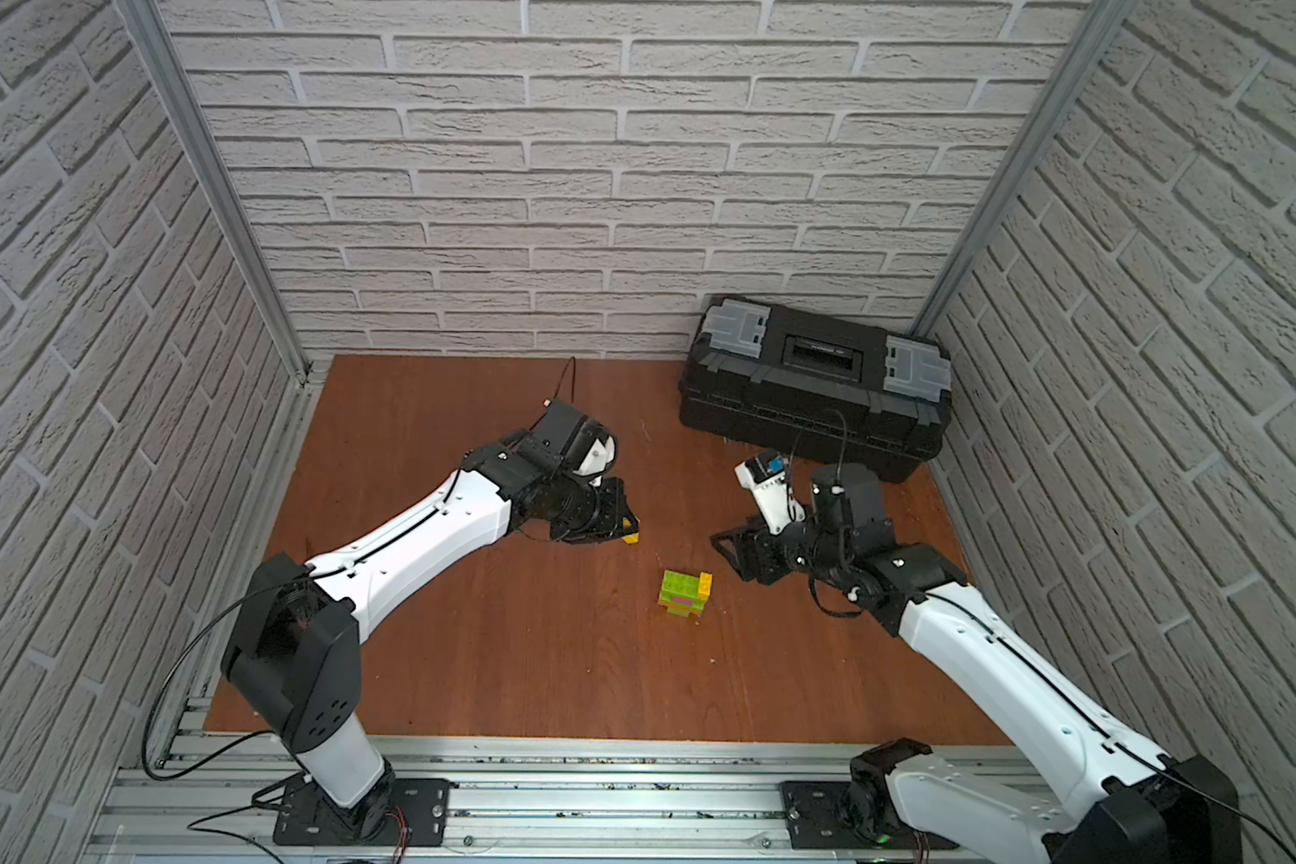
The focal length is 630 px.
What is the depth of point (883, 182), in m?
0.971
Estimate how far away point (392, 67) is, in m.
0.844
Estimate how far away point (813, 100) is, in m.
0.879
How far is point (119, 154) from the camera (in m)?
0.760
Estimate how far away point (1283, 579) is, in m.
0.589
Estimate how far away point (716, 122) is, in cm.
90.4
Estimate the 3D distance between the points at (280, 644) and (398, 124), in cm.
73.7
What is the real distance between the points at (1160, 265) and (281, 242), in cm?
120.9
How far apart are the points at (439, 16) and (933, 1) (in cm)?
61.9
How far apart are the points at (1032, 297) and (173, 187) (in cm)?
123.3
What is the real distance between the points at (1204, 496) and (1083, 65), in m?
0.560
